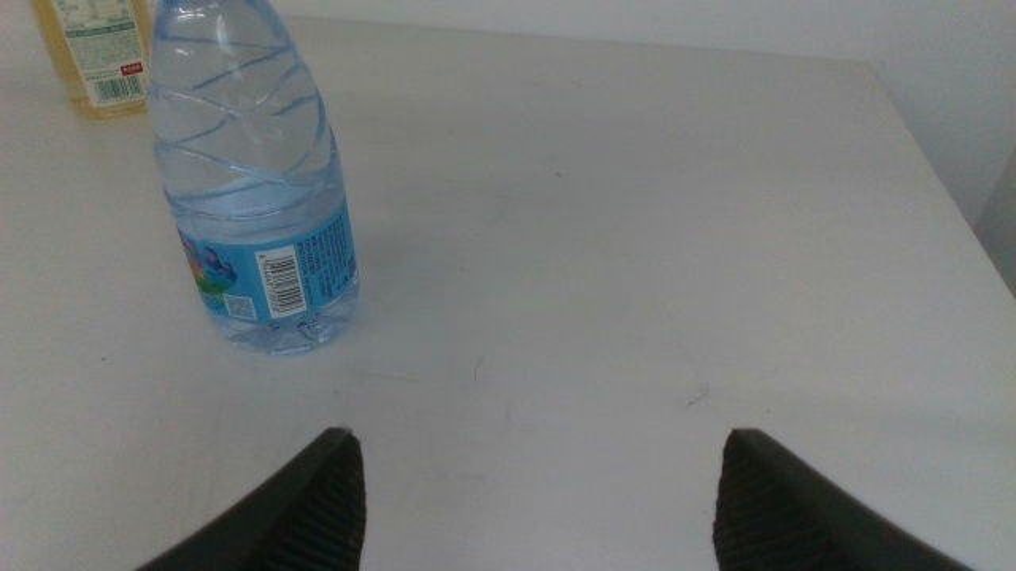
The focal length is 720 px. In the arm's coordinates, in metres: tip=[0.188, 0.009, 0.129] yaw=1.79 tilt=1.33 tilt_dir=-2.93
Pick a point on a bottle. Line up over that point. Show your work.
Bottle: at (245, 140)
Spot straight below the gripper: below the picture
Error right in the picture ~ -0.093 m
Error up in the picture ~ 0.143 m
Picture right, in the arm's axes = (cos(yaw), sin(yaw)) = (cos(1.79), sin(1.79)) = (-0.217, 0.976)
Picture up, in the arm's axes = (-sin(yaw), cos(yaw)) = (-0.976, -0.217)
Move = error right * picture right + error up * picture up = -0.093 * (-0.217, 0.976) + 0.143 * (-0.976, -0.217) = (-0.119, -0.122) m
New position = tip + move = (0.188, 0.009) + (-0.119, -0.122) = (0.069, -0.113) m
Length of the move = sqrt((-0.119)**2 + (-0.122)**2) = 0.170 m
Already lined up (within 0.02 m)? 0.170 >= 0.02, so no
